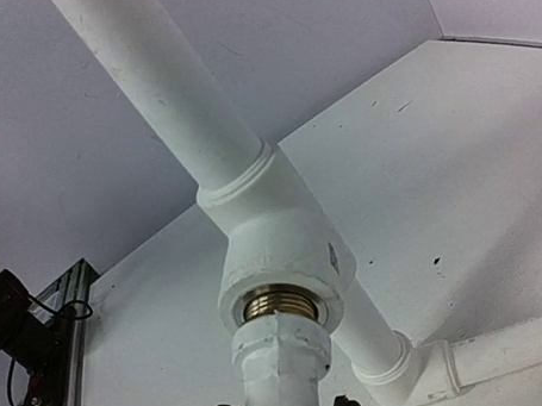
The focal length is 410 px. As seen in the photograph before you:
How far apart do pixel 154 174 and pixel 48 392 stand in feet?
1.15

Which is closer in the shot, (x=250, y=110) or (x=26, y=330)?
(x=26, y=330)

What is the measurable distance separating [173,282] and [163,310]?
43mm

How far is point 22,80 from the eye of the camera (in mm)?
506

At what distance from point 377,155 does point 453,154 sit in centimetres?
9.4

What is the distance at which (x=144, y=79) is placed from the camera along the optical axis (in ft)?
0.38

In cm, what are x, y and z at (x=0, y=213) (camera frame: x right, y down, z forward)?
(-43.3, 1.4, 56.1)

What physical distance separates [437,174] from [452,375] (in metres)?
0.22

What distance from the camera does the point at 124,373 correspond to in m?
0.39

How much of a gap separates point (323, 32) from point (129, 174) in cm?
37.2

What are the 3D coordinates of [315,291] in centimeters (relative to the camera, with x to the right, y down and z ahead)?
(1.3, 2.6, 11.9)

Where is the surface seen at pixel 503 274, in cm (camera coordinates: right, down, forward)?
(15.5, 4.7, 24.1)

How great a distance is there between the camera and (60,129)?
0.55m

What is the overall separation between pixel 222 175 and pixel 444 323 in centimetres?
18.6

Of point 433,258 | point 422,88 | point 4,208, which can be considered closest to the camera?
point 433,258

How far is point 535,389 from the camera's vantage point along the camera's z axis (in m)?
0.17

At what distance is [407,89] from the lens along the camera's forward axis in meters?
0.53

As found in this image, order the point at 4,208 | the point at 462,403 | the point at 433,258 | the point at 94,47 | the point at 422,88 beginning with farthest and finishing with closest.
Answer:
the point at 4,208 → the point at 422,88 → the point at 433,258 → the point at 462,403 → the point at 94,47

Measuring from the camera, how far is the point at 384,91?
1.864 ft

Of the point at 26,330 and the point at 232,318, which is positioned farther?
the point at 26,330

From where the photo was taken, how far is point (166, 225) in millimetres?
621

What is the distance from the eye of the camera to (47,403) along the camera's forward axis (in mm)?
382
